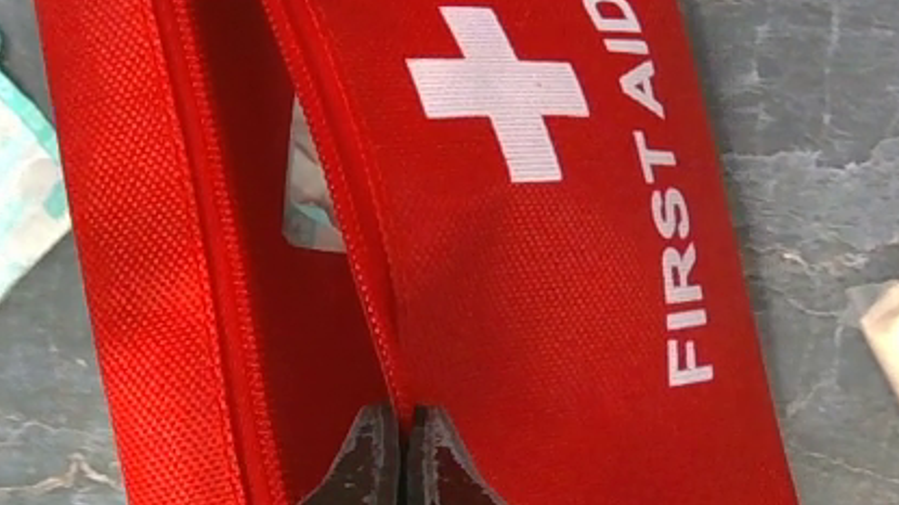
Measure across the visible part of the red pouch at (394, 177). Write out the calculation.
True size ≈ 12.3 cm
Edge pixels: (78, 236), (704, 120)
Size in the image = √((704 - 78)² + (236 - 120)²) = 637 px
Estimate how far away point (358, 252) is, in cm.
13.9
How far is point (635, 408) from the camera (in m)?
0.167
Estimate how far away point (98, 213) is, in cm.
15.6
